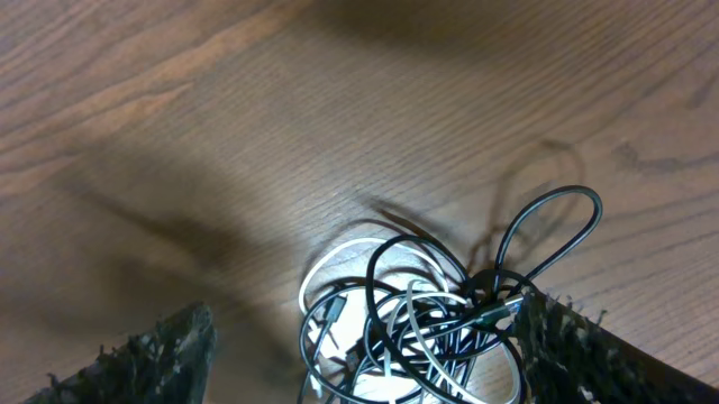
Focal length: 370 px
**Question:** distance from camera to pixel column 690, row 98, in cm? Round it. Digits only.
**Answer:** 24

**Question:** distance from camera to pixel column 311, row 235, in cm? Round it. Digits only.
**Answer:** 27

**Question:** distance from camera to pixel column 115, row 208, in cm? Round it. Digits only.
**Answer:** 28

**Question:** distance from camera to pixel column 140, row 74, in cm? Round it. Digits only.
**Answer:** 26

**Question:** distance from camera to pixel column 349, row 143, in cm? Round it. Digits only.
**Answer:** 26

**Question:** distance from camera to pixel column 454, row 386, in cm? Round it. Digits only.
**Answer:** 25

